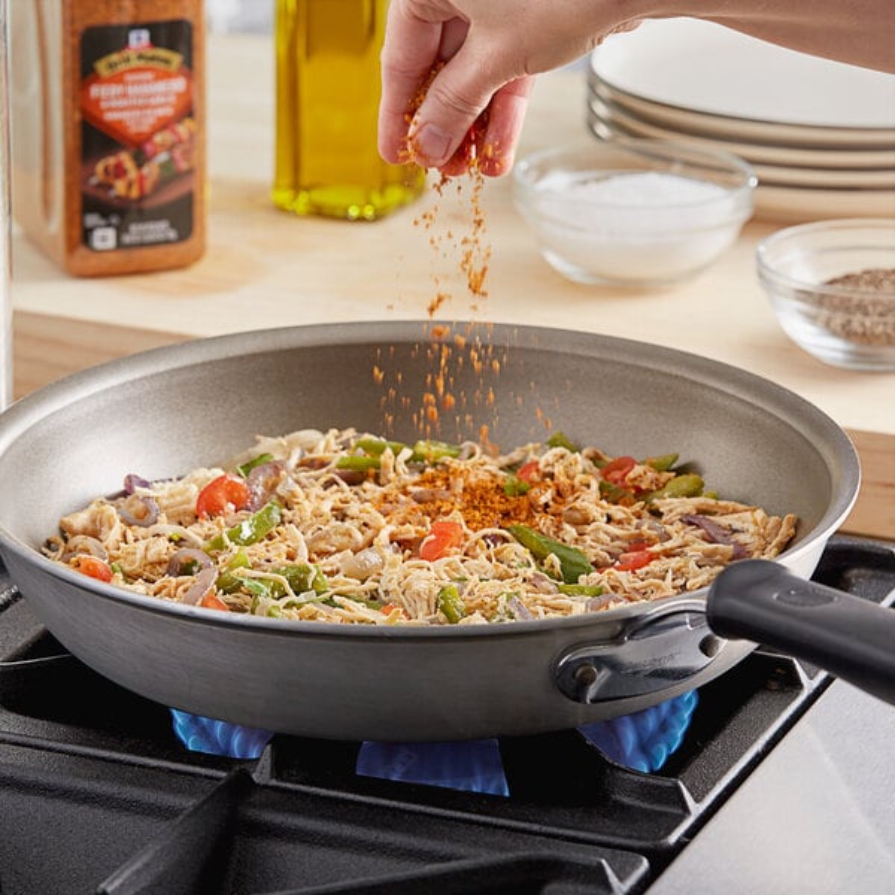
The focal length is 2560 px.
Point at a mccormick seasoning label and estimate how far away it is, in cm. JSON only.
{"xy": [137, 133], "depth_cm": 115.6}
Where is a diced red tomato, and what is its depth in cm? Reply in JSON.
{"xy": [223, 495], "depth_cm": 93.3}
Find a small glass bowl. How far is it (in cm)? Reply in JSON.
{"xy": [633, 209], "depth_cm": 117.5}
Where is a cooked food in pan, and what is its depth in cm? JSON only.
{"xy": [413, 531], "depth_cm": 90.5}
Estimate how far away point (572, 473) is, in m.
0.955
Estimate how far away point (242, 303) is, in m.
1.171
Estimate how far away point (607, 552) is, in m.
0.905
